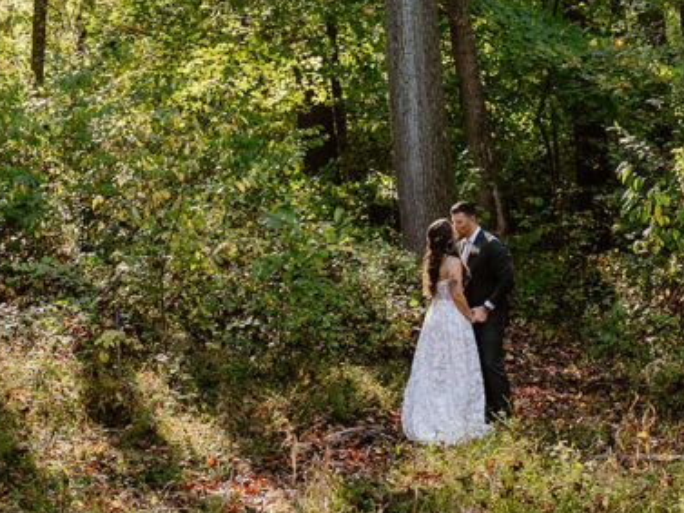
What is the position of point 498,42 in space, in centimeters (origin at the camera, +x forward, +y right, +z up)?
(1373, 189, 261)

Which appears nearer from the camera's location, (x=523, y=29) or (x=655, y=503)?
(x=655, y=503)

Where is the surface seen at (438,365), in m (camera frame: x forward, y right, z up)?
(8.47, 0.69, -0.77)

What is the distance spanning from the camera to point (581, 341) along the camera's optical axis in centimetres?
1174

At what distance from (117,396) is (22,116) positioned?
4.40 meters

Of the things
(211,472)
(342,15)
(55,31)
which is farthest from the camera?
(55,31)

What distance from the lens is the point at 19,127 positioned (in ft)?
39.4

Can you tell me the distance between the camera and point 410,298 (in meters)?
10.5

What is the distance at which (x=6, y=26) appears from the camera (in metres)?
18.7

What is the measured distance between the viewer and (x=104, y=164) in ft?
37.7

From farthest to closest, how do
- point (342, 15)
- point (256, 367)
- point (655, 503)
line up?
point (342, 15) → point (256, 367) → point (655, 503)

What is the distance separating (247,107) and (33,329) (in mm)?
4181

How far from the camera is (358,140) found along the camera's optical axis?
1615 centimetres

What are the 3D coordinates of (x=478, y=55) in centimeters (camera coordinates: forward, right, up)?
(1370, 164, 245)

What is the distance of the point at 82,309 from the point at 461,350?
11.5ft

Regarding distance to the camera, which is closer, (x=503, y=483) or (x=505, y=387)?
(x=503, y=483)

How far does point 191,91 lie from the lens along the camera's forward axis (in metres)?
12.8

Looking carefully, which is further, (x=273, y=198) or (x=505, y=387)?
(x=273, y=198)

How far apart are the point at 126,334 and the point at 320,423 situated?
80.2 inches

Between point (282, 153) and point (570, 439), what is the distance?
5032 millimetres

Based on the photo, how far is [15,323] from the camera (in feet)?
31.6

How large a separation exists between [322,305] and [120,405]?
220cm

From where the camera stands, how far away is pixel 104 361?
9.47 metres
